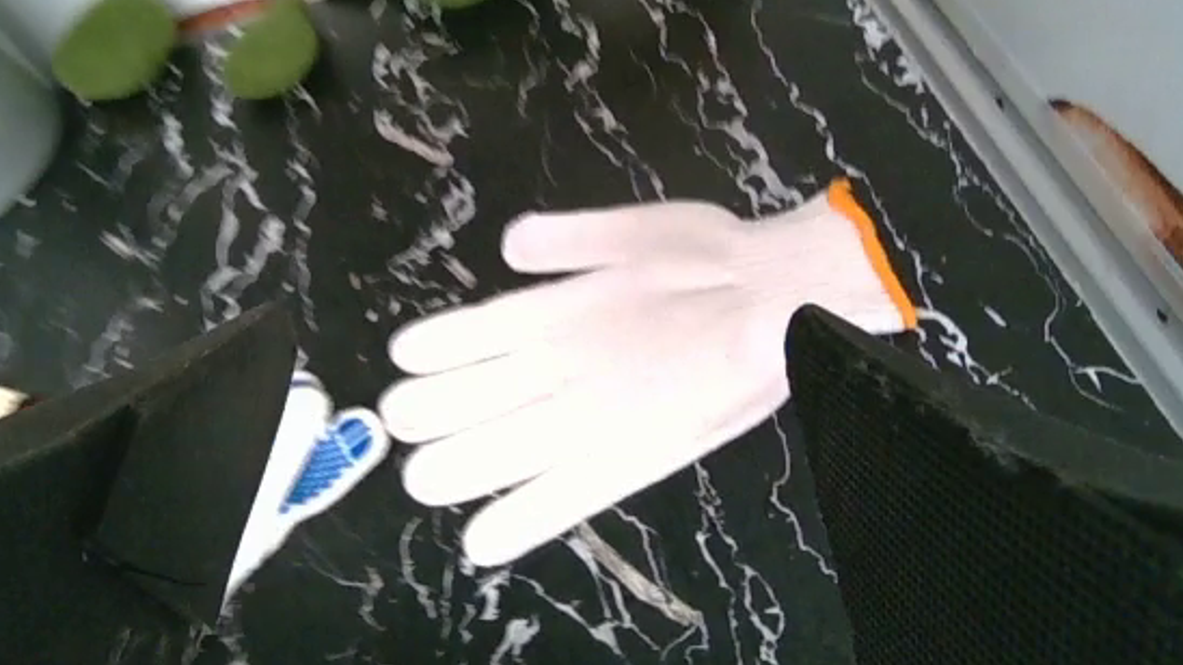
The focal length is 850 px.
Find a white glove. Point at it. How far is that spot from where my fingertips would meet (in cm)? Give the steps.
Where the fingertips would meet: pixel (540, 324), depth ≈ 14.9 cm
White glove: pixel (579, 387), depth ≈ 36.8 cm
Forward = object depth - fingertip depth = 36.8 - 14.9 = 21.9 cm
Right of the fingertips ≈ 1.4 cm
Down from the fingertips ≈ 5.7 cm
Straight-line distance = √(forward² + right² + down²) = √(21.9² + 1.4² + 5.7²) = 22.7 cm
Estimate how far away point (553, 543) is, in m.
0.34
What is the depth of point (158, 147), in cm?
51.6
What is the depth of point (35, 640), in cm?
7.4
